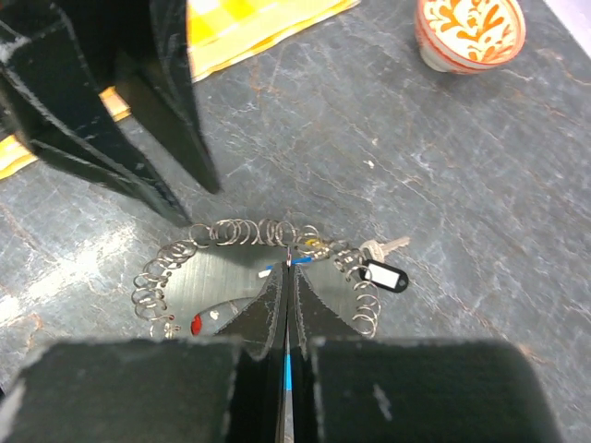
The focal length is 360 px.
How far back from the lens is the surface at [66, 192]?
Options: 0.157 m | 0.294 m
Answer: 0.294 m
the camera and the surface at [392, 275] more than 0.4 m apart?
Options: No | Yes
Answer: No
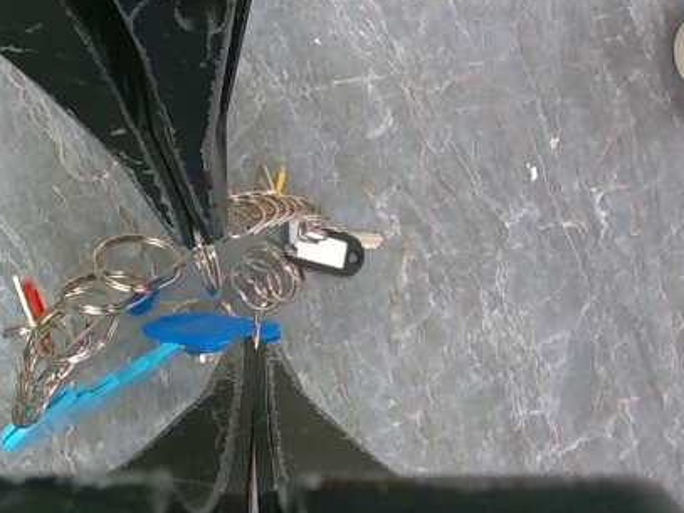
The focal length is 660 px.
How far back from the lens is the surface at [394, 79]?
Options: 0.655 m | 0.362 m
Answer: 0.362 m
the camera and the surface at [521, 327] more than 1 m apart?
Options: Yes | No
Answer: No
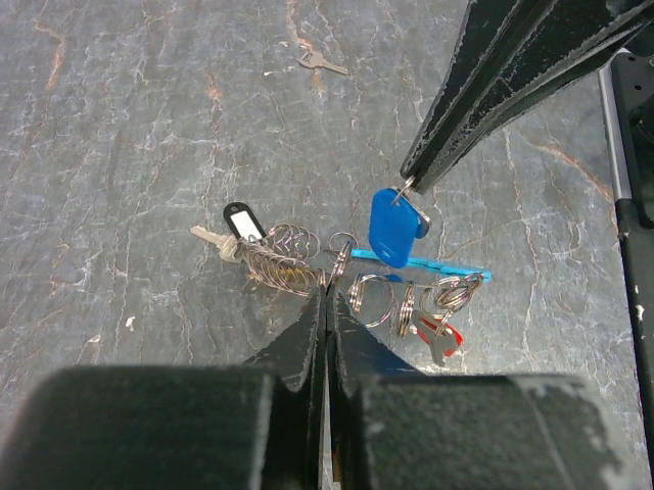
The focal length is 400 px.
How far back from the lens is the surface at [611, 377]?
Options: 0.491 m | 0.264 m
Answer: 0.264 m
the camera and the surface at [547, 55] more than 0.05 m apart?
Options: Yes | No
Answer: Yes
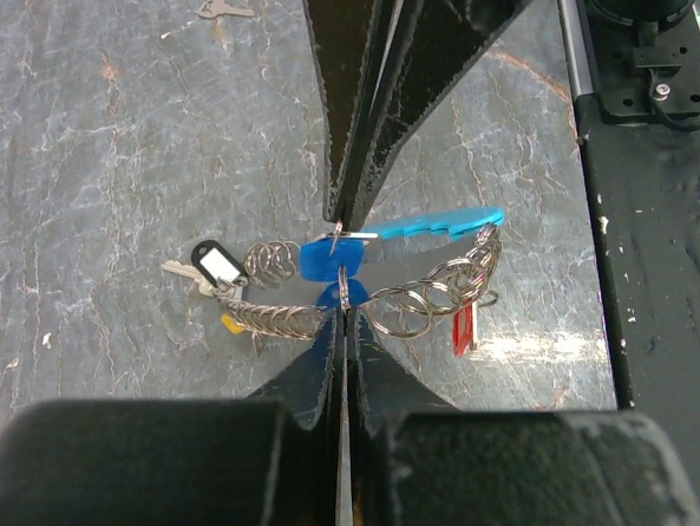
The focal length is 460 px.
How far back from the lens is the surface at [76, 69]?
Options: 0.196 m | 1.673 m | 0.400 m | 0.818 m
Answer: 0.400 m
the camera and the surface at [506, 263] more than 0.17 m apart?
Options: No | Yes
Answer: Yes
